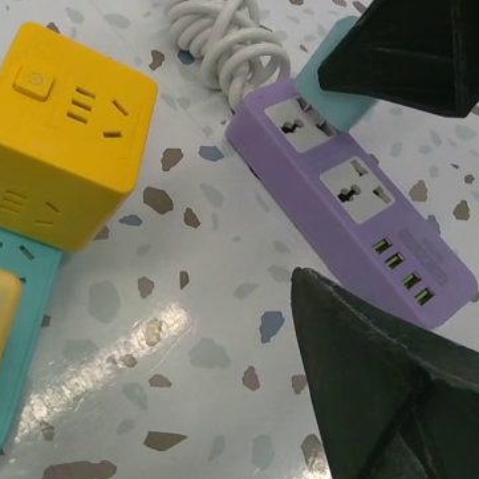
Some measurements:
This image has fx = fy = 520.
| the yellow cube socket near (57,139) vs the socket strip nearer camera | the yellow cube socket |
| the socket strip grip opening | 5.4 centimeters |
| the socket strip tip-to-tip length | 15.4 centimeters |
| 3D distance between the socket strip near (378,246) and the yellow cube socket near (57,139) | 17.4 centimeters |
